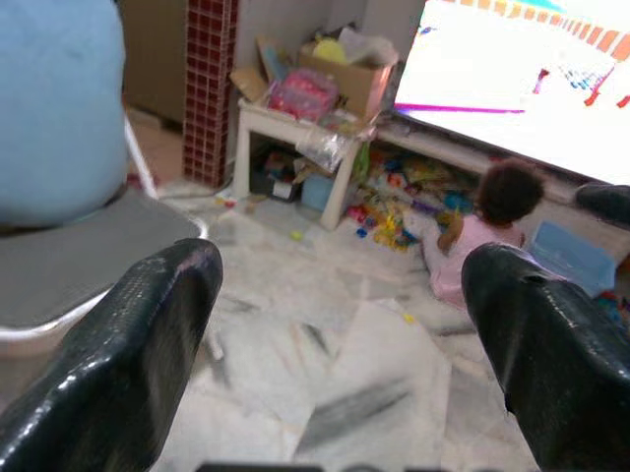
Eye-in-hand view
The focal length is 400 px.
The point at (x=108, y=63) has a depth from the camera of 77.4 centimeters.
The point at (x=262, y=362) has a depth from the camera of 105.8 centimeters.
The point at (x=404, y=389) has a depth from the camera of 107.7 centimeters.
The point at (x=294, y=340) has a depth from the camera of 113.5 centimeters.
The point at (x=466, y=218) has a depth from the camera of 131.9 centimeters.
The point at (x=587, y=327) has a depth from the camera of 6.3 centimeters.
